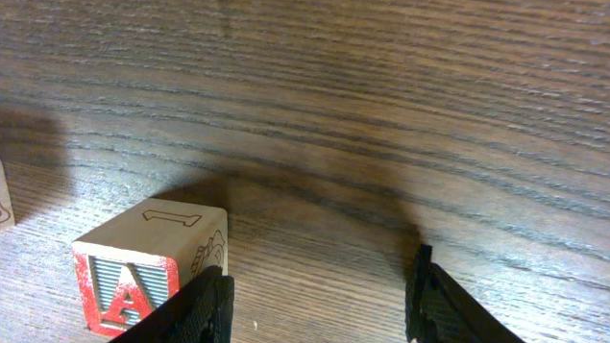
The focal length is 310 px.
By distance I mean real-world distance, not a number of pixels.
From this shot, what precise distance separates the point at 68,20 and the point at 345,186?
9.9 centimetres

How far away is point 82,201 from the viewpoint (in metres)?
0.113

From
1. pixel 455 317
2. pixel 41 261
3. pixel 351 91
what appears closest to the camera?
pixel 455 317

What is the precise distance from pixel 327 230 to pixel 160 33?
0.255ft

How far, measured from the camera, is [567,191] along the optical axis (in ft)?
0.276

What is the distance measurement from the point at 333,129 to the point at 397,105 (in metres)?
0.019

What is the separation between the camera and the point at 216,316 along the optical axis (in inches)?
3.31

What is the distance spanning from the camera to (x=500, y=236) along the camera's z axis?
3.57 inches

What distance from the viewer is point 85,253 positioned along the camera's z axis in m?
0.082

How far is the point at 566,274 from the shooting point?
0.297 ft

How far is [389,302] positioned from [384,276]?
0.39 inches

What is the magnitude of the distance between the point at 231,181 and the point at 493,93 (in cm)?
7.9

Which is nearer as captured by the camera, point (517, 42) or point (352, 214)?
point (517, 42)

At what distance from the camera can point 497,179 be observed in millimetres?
86

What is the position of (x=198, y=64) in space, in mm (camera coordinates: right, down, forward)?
(-31, -31, 91)

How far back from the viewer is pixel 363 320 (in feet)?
0.351

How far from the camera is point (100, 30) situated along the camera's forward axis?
9.3 cm

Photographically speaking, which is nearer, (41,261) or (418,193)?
(418,193)

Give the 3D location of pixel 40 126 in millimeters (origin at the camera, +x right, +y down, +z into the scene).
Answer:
(-92, -16, 107)

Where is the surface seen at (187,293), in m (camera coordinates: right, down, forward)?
(-0.027, 0.028, 0.072)

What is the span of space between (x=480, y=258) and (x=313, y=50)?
0.257ft

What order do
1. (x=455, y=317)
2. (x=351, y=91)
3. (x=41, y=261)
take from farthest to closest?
(x=41, y=261), (x=351, y=91), (x=455, y=317)
